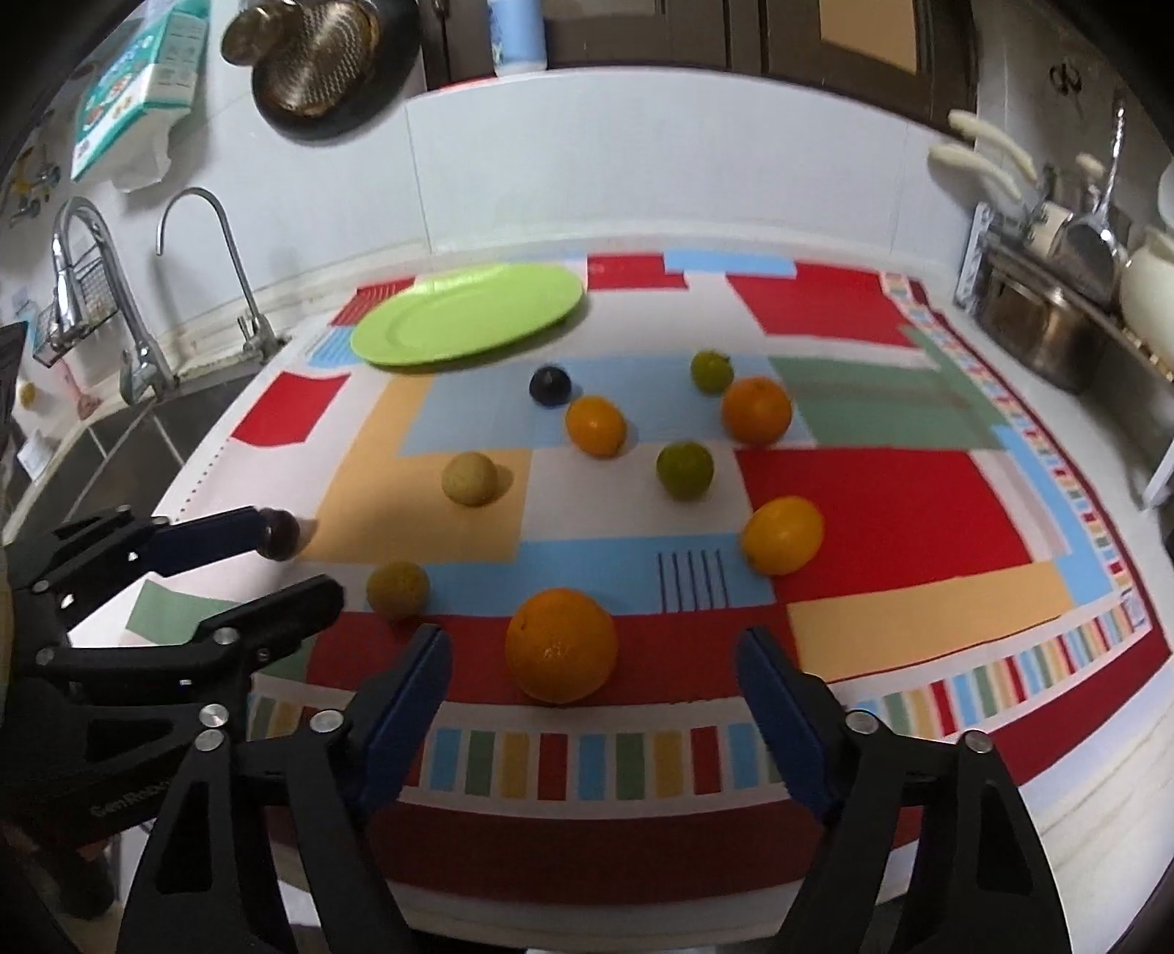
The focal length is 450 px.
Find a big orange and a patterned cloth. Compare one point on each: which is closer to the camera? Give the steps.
Big orange: pixel (562, 644), depth ≈ 13.6 cm
Patterned cloth: pixel (881, 507), depth ≈ 20.8 cm
Compare the depths: 13.6 < 20.8
Answer: big orange
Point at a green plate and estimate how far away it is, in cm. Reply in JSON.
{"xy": [470, 314], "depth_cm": 38.6}
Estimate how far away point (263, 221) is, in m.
0.385
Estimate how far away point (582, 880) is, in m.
0.108
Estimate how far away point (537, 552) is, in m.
0.202
